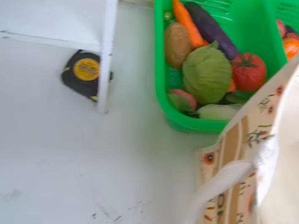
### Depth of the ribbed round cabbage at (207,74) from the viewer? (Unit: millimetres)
about 458 mm

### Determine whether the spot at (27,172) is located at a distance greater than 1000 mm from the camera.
no

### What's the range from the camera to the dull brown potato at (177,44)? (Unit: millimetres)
about 523 mm

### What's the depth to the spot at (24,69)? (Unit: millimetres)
about 501 mm

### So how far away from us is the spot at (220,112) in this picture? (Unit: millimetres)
about 472 mm

